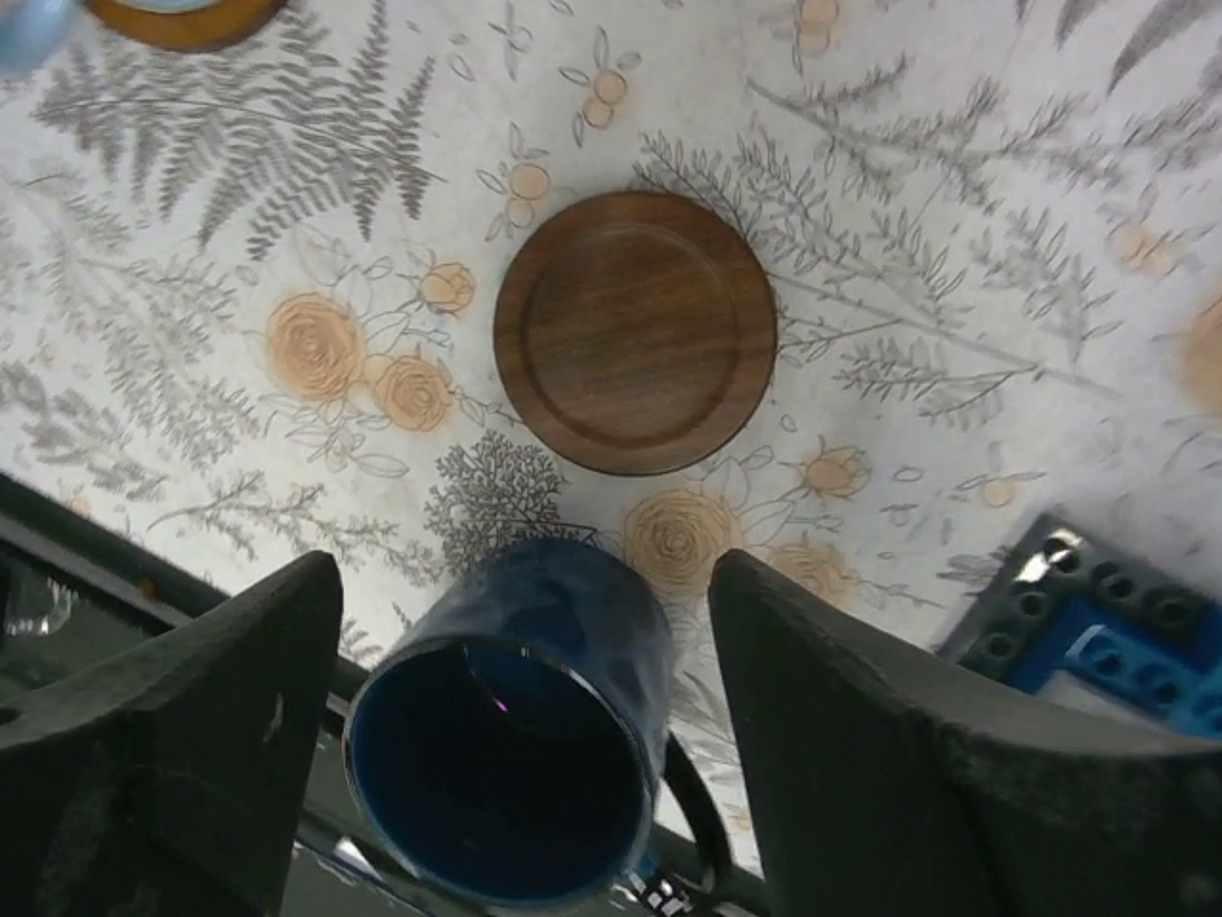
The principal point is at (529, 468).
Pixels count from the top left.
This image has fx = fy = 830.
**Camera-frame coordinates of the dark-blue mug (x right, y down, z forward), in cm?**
(-0.8, 9.5, 30.4)

